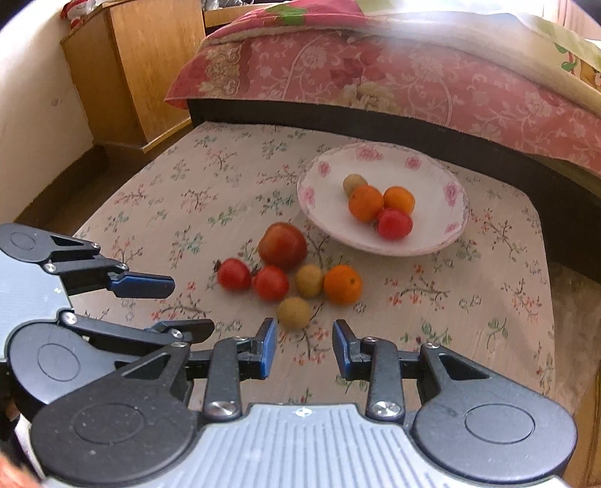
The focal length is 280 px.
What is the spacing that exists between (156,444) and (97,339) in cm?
8.9

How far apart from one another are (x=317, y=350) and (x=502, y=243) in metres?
0.235

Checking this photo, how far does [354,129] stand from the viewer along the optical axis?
384 millimetres

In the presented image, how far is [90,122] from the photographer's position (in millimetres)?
803

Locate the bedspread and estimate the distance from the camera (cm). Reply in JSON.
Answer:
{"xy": [394, 75], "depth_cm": 30.7}

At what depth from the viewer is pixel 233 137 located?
428mm

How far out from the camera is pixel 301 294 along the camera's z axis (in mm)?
234

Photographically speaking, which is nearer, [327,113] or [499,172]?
[499,172]

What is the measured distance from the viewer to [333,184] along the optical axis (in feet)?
1.037

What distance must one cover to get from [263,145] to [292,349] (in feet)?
1.038

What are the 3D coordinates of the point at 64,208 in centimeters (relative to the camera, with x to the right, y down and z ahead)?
(-99.8, -21.7, 83.9)

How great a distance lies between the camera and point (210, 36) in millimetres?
381

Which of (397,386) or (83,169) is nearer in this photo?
(397,386)

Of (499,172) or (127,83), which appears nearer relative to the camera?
(499,172)

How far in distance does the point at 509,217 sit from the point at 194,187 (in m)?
0.414

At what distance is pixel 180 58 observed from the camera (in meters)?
0.678

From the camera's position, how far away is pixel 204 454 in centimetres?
3.8

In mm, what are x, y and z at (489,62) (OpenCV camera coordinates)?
(252, -269, 241)
